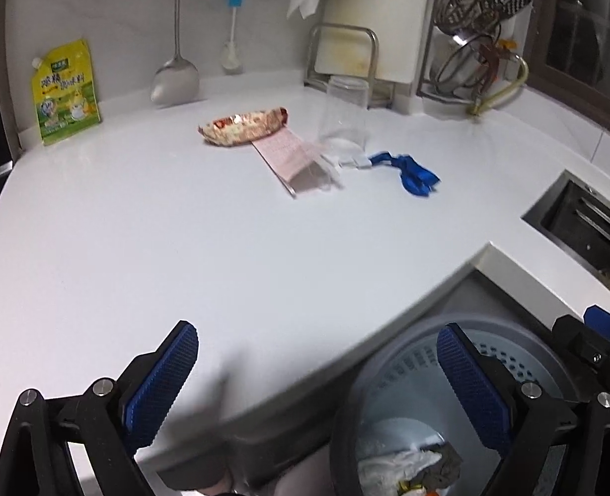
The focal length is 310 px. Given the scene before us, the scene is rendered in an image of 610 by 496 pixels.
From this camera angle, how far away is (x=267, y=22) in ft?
1.76

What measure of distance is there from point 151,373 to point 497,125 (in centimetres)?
90.1

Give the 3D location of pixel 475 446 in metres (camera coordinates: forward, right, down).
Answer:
(0.327, 0.246, 0.296)

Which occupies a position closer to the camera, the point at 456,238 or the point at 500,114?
the point at 456,238

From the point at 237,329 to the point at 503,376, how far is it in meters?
0.15

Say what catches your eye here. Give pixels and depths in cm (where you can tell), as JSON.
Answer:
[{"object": "clear glass jar", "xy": [345, 116]}, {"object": "yellow-green pouch", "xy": [65, 91]}, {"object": "red-and-tan snack wrapper", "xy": [244, 131], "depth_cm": 37.0}, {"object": "blue strap", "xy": [413, 173], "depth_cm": 31.8}]

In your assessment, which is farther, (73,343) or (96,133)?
(96,133)

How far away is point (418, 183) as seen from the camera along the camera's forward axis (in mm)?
318

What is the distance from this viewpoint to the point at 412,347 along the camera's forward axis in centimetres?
27.5

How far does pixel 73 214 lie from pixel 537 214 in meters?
0.56

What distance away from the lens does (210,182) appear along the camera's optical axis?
0.30 meters

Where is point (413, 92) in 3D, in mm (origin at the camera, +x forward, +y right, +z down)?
(560, 230, -332)

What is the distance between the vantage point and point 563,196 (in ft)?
1.55

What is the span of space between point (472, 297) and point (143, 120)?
22.97 inches

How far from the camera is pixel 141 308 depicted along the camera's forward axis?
18.2 cm

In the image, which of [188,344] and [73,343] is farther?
[73,343]

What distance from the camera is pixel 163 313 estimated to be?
0.18 metres

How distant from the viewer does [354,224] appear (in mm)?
268
